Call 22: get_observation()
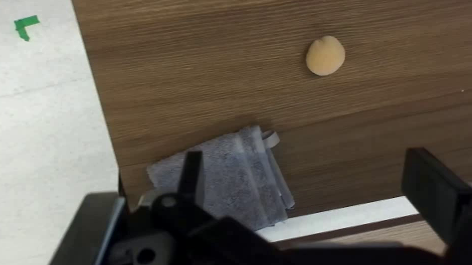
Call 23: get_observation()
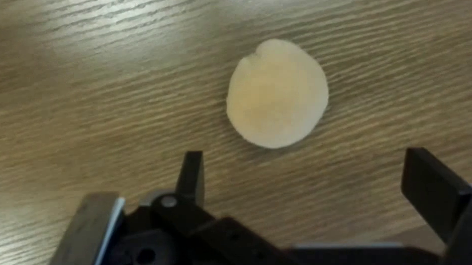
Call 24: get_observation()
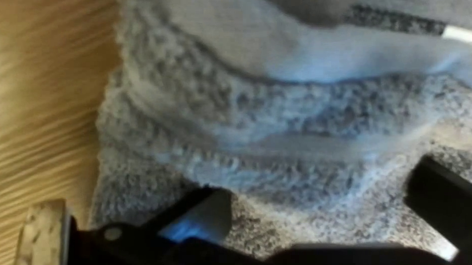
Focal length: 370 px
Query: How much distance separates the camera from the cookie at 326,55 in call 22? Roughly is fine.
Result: 51 cm from the camera.
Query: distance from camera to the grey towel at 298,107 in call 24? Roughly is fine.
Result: Depth: 12 cm.
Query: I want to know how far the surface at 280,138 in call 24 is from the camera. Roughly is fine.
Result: About 12 cm.
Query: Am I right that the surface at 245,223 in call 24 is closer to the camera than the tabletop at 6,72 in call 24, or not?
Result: No
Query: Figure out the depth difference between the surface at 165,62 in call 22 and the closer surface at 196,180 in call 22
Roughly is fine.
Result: About 39 cm.
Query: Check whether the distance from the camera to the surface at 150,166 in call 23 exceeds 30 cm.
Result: No
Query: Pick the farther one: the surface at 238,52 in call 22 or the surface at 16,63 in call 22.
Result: The surface at 16,63 in call 22 lies farther out.
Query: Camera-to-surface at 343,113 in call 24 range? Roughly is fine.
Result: Roughly 12 cm.
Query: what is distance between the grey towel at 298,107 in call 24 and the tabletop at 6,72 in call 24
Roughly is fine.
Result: Around 9 cm, point to point.
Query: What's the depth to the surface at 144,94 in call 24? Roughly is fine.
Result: It's about 11 cm away.
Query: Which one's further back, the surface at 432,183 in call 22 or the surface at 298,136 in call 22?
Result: The surface at 298,136 in call 22 sits farther back.
